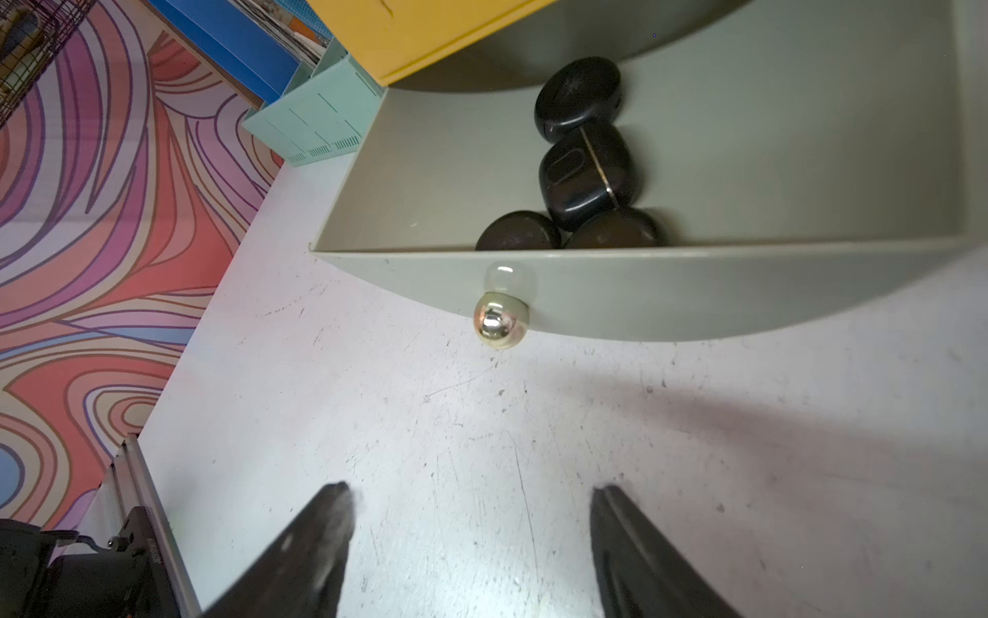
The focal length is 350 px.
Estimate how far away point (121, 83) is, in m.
0.513
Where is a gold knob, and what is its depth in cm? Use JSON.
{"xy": [499, 314], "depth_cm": 13.5}
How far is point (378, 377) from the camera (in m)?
0.260
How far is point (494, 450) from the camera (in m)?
0.184
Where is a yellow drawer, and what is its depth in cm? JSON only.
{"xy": [396, 35], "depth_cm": 17.3}
